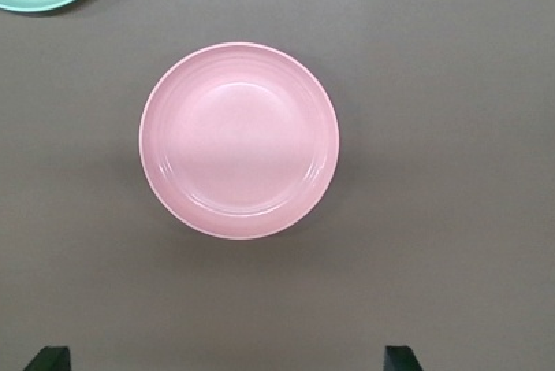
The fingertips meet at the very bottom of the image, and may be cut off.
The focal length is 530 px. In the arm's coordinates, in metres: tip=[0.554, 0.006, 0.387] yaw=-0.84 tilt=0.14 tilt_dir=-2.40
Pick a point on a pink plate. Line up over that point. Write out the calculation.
Pink plate: pixel (241, 138)
Where the gripper would land: (251, 133)
Gap right in the image ~ -0.011 m
Gap up in the image ~ -0.005 m
Image right, in the arm's axes = (cos(yaw), sin(yaw)) = (cos(-0.84), sin(-0.84)) = (0.667, -0.745)
Image up, in the arm's axes = (-sin(yaw), cos(yaw)) = (0.745, 0.667)
Move = gap right * image right + gap up * image up = -0.011 * (0.667, -0.745) + (-0.005) * (0.745, 0.667) = (-0.011, 0.005) m
Goal = tip + move = (0.554, 0.006) + (-0.011, 0.005) = (0.543, 0.011) m
Distance to move = sqrt((-0.011)**2 + 0.005**2) = 0.012 m
Lined up to begin with (within 0.02 m)? 0.012 < 0.02, so yes
